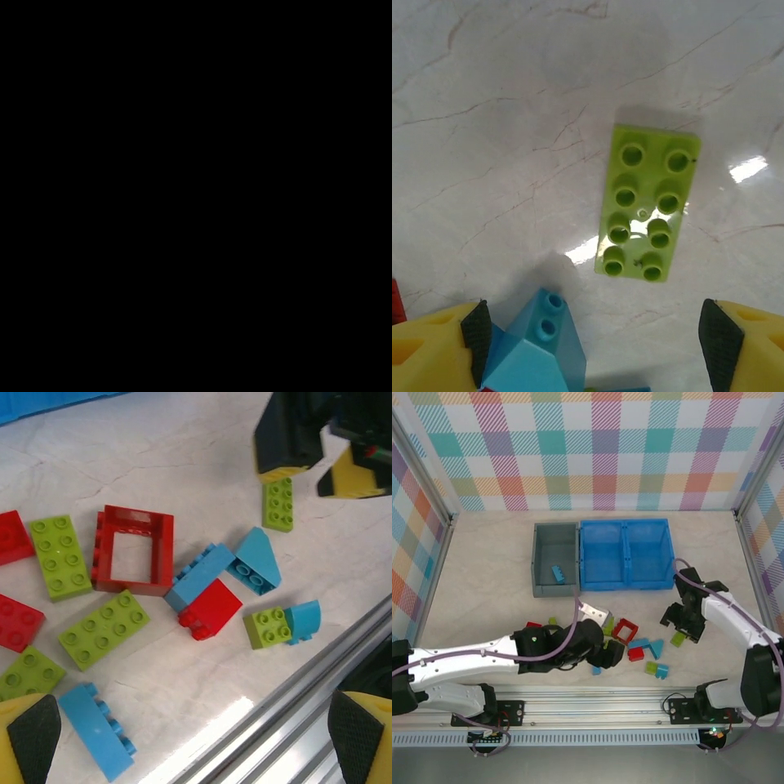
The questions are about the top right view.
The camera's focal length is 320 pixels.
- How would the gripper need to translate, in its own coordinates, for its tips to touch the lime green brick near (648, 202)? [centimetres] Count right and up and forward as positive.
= +2.1, +1.7, +4.1
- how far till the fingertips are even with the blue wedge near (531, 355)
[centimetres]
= 2.2
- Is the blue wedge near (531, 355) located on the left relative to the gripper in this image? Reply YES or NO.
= YES
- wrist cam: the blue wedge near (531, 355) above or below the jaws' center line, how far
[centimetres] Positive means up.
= -4.5
